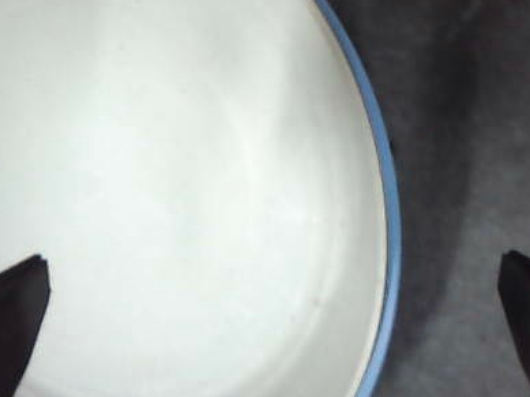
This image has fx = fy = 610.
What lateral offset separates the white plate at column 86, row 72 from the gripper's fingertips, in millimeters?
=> Left 63 mm
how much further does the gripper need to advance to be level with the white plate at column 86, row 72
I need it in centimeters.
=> Roughly 9.3 cm
